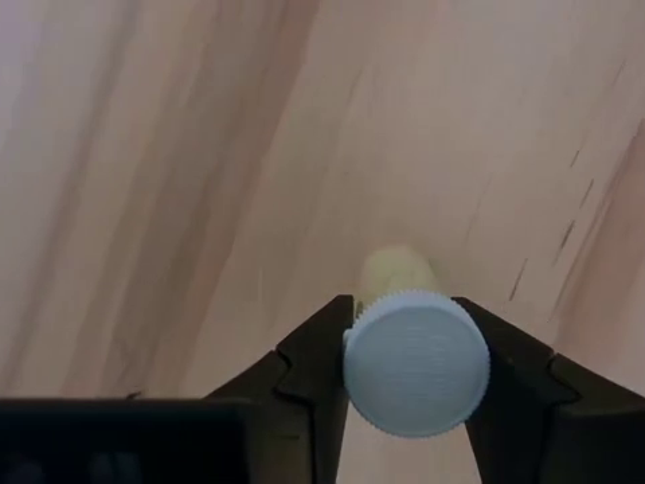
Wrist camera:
Report the depth difference of pixel (x=379, y=207) with respect to the white cap at pixel (x=417, y=363). I need it in mm. Roughly is fine. -> About 62 mm.
Check whether the distance from the camera to pixel (x=479, y=231) exceeds 200 mm. -> No.
Report the depth value at pixel (x=589, y=75). I need it in mm. Roughly is fine. -> About 133 mm.
